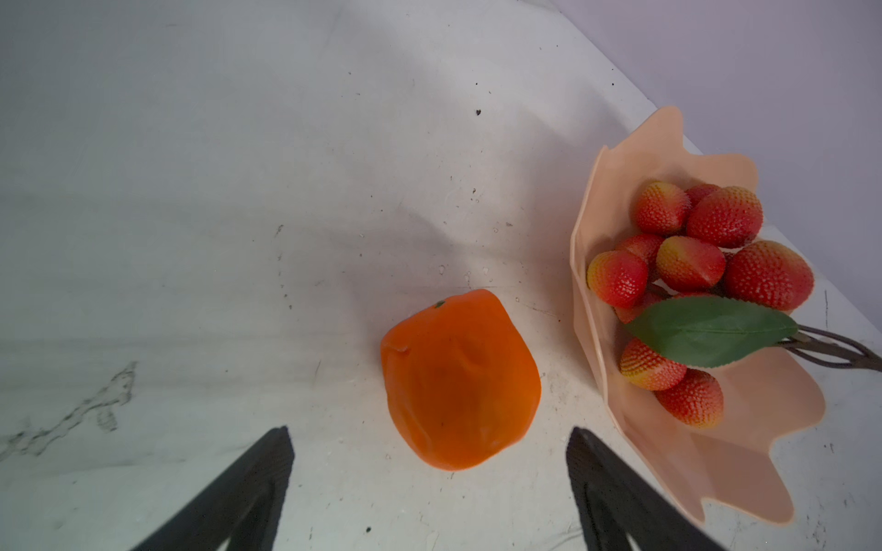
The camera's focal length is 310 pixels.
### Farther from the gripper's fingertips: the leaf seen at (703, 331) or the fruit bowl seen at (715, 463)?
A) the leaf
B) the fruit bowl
B) the fruit bowl

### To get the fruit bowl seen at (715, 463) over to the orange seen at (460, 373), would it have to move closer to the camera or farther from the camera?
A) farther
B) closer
B) closer

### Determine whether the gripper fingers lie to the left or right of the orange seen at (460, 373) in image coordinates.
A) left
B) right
A) left

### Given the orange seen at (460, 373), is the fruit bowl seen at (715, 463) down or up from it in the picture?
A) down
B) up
A) down

